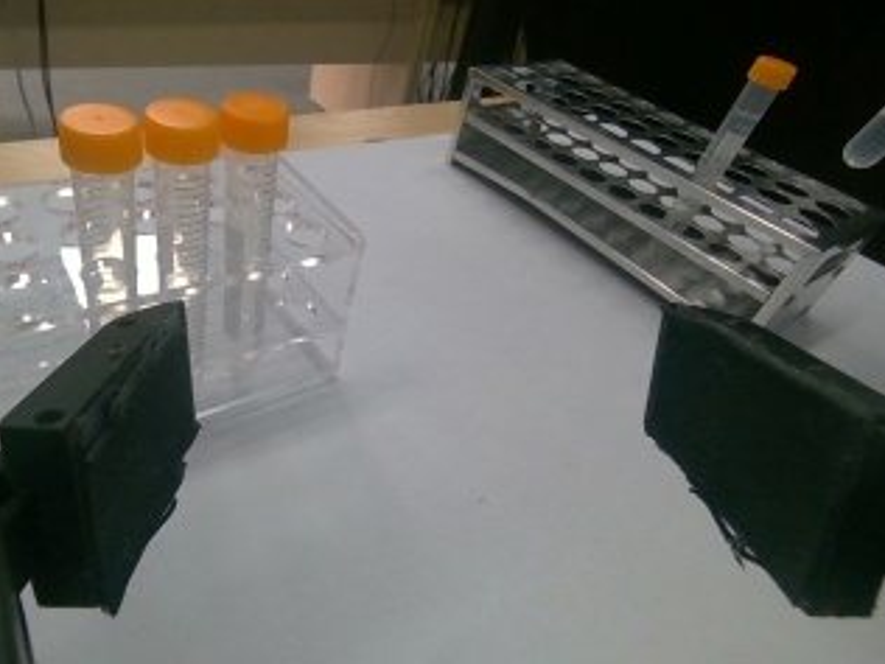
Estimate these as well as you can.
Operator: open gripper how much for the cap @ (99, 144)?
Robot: approximately 2.0 centimetres
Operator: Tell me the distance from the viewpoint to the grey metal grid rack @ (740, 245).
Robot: approximately 32.6 centimetres
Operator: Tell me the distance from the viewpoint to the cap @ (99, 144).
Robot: approximately 15.5 centimetres
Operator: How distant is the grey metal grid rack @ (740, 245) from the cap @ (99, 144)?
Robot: approximately 32.2 centimetres
